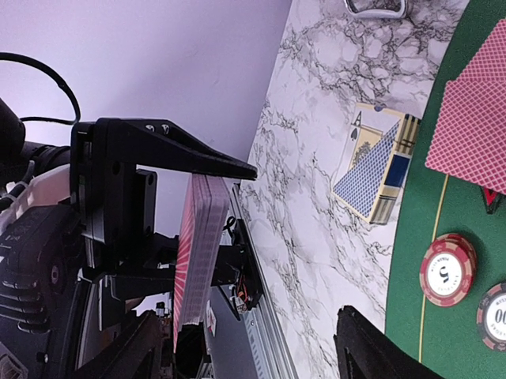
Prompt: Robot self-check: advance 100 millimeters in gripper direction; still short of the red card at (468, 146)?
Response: no

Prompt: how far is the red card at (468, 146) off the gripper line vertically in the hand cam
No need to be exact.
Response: Move 56 millimeters up.

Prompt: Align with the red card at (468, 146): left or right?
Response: Right, that's it.

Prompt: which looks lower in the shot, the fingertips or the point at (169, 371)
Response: In the shot, the point at (169, 371) appears lower than the fingertips.

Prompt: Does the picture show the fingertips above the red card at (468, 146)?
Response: No.

